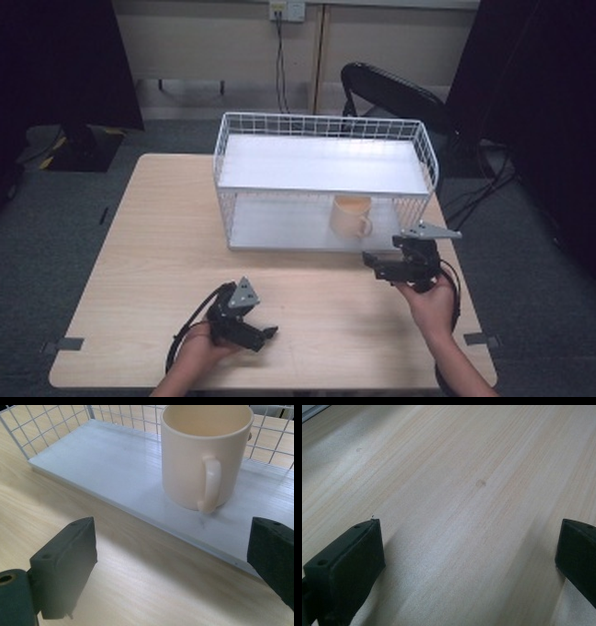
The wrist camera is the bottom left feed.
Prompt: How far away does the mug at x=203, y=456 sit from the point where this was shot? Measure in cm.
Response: About 16 centimeters

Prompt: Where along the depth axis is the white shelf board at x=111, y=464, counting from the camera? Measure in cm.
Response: About 30 centimeters

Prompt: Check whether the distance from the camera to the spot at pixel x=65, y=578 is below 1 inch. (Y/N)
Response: N

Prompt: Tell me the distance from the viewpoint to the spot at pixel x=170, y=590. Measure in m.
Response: About 0.19 meters

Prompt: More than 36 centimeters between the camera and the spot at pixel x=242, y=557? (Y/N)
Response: N

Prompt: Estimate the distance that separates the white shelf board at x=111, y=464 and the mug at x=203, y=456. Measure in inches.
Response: About 7 inches

